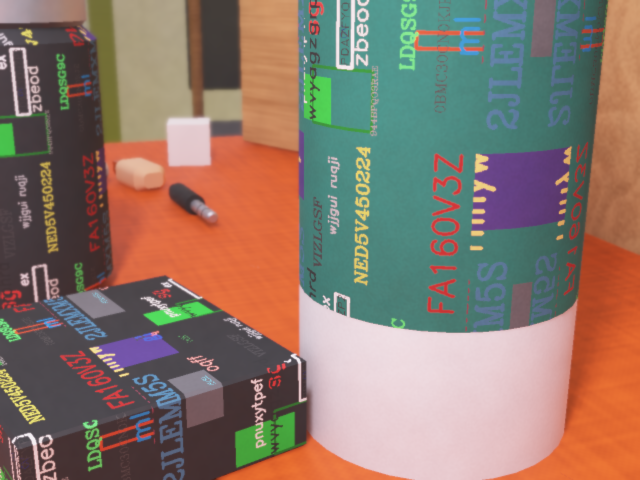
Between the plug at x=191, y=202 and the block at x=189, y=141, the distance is 13.7 centimetres.
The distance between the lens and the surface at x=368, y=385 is 20.1 centimetres.
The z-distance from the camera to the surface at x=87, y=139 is 30.4 centimetres.
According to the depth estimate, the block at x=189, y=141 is 56.6 centimetres from the camera.
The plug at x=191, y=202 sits 43.9 centimetres from the camera.
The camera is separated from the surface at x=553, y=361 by 20.5 centimetres.
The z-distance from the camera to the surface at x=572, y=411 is 23.7 centimetres.
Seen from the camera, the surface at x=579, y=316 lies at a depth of 30.7 centimetres.
